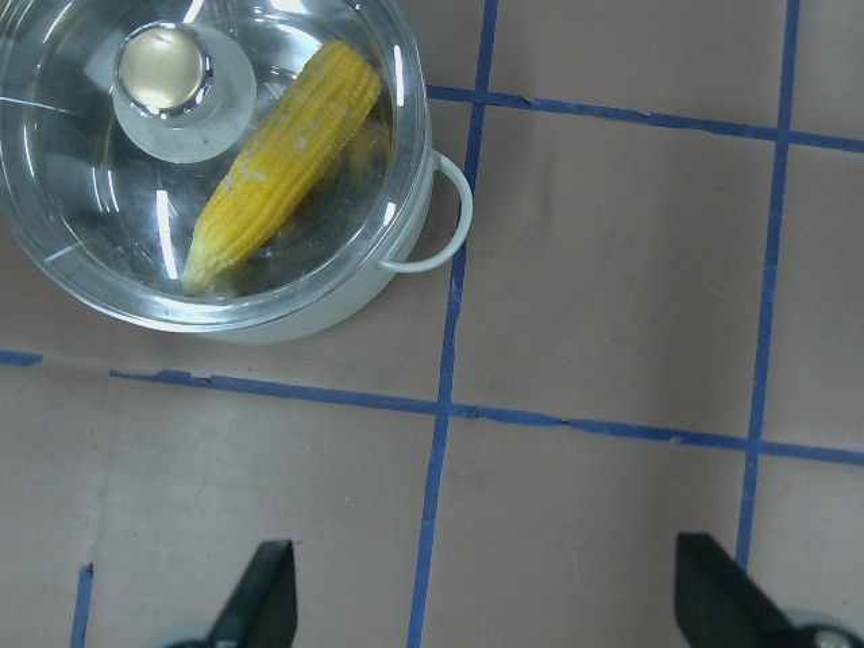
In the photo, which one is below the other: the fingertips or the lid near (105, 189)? the fingertips
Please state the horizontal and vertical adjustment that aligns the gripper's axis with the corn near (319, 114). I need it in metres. left: 0.082 m, up: 0.159 m
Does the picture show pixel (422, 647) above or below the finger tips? below
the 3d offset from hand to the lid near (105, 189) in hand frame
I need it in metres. left: 0.221 m, up: 0.116 m, forward: 0.251 m
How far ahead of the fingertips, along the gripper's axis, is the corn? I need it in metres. 0.235 m
